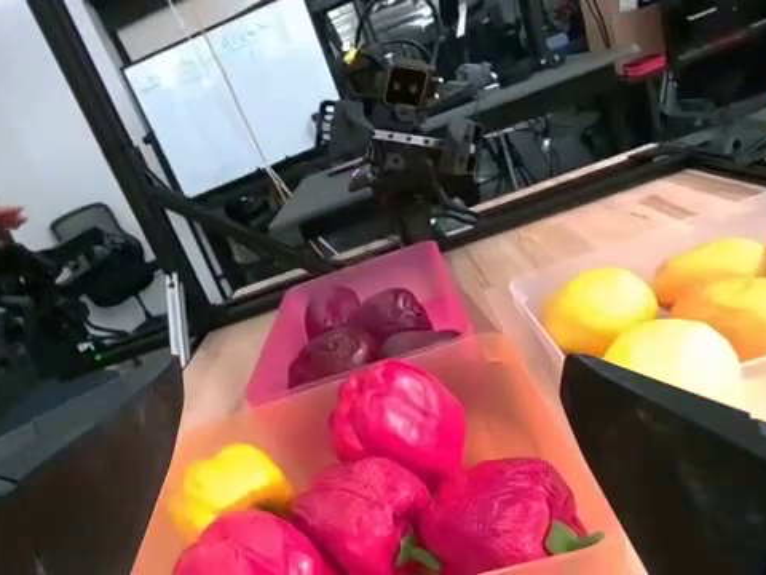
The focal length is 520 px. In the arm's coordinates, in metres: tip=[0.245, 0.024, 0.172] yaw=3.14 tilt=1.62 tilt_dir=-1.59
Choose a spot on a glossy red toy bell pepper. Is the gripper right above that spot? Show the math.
Glossy red toy bell pepper: at (500, 521)
Going straight down, the gripper lands: below the picture
Gap right in the picture ≈ 0.019 m
Gap up in the picture ≈ 0.088 m
Picture right, in the arm's axes = (cos(yaw), sin(yaw)) = (cos(3.14), sin(3.14)) = (-1.000, 0.002)
Picture up, in the arm's axes = (-sin(yaw), cos(yaw)) = (-0.002, -1.000)
Move = gap right × picture right + gap up × picture up = 0.019 × (-1.000, 0.002) + 0.088 × (-0.002, -1.000) = (-0.019, -0.088) m
New position = tip + move = (0.245, 0.024) + (-0.019, -0.088) = (0.226, -0.064) m
Length of the move = √((-0.019)² + (-0.088)²) = 0.090 m
Lined up (within 0.02 m)? 0.090 ≥ 0.02, so no
